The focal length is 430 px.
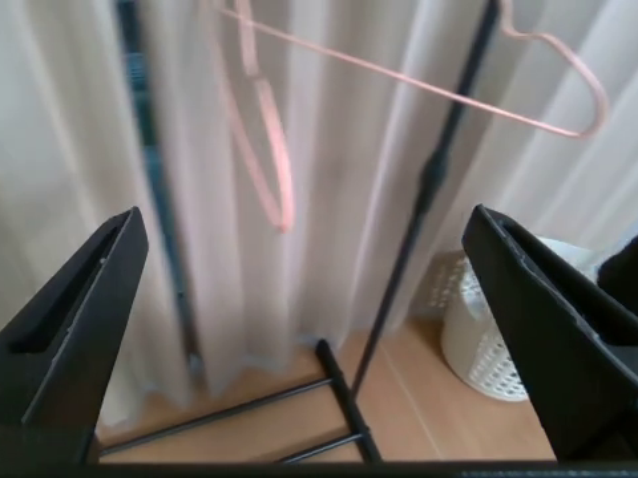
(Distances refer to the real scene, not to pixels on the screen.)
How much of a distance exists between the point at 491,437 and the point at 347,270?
2.086ft

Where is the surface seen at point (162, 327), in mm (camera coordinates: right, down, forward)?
(-337, 190, 907)

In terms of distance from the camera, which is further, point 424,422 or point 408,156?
point 424,422

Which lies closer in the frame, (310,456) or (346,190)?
(346,190)

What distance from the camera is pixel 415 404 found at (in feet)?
4.14

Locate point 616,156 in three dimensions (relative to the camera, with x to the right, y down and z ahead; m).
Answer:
(0.733, -0.207, 1.152)

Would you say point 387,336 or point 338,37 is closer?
point 338,37

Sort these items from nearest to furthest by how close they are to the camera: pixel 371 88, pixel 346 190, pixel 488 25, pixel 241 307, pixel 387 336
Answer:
pixel 488 25
pixel 371 88
pixel 346 190
pixel 241 307
pixel 387 336

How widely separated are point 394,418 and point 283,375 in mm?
329

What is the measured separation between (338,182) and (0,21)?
601 mm

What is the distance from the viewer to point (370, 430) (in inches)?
45.80

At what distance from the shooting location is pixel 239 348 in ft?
3.91

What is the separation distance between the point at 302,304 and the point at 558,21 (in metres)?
0.83

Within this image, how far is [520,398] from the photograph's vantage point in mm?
1268

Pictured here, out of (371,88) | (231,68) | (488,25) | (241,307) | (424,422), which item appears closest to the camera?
(488,25)

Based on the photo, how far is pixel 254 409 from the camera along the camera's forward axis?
1.19 m

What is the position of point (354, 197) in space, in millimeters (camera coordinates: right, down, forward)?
(69, -86, 896)

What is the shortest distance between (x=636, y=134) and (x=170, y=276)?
44.28 inches

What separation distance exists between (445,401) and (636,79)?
90.6 cm

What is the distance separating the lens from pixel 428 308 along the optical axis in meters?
1.46

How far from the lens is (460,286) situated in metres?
1.20

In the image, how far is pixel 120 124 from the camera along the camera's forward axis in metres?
0.56

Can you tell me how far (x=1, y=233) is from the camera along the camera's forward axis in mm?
658
